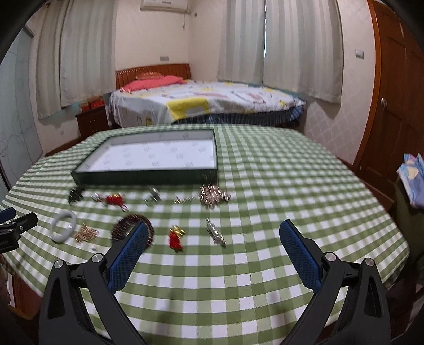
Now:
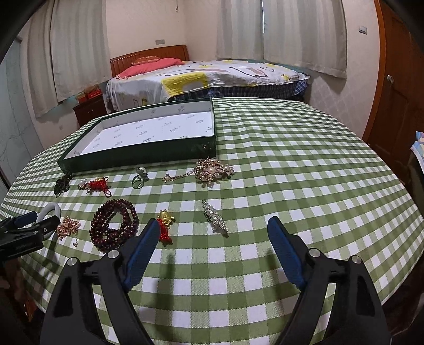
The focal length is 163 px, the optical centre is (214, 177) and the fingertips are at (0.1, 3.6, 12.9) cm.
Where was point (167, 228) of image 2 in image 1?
[179, 239]
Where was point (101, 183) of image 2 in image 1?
[117, 199]
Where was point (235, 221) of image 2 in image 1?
[231, 236]
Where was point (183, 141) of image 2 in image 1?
[191, 170]
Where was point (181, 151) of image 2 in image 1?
[188, 177]
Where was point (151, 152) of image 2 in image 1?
[161, 175]
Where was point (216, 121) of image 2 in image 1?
[216, 150]
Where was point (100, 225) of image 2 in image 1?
[120, 234]
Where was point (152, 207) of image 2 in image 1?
[165, 222]
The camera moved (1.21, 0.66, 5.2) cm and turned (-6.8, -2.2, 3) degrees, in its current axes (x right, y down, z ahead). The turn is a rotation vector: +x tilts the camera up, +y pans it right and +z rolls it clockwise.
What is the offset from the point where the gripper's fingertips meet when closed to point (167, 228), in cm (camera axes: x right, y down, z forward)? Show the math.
In image 1: (179, 239)
Lens distortion: small
Corrected for the turn = (179, 239) rotated by (6.8, 2.2, -3) degrees = (189, 219)
Parallax in x = 189 - 167 = 22 px
Pixels from centre = 189 - 214 = -25 px
Depth = (focal length * move right - pixels from centre * move ahead) / parallax = (163 * 1.21 - (-25) * 5.2) / 22 = (197.23 - (-130)) / 22 = 327.23 / 22 = 14.9 cm
Right of the camera ≈ -4.5 cm
Down from the camera ≈ 5.0 cm
From the fingertips = (right, down, depth) - fingertips = (-4.5, 5.0, 14.9) - (0.1, 3.6, 12.9) = (-4.6, 1.4, 2.0) cm
Would the fingertips close on that exact spot? no
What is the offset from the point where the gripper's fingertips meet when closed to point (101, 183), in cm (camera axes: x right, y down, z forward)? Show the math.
In image 1: (117, 199)
Lens distortion: too large to triangulate
Estimated depth ≈ 19.5 cm
Right of the camera ≈ -16.4 cm
Down from the camera ≈ 0.9 cm
From the fingertips = (right, down, depth) - fingertips = (-16.4, 0.9, 19.5) - (0.1, 3.6, 12.9) = (-16.5, -2.7, 6.6) cm
Would the fingertips close on that exact spot? no
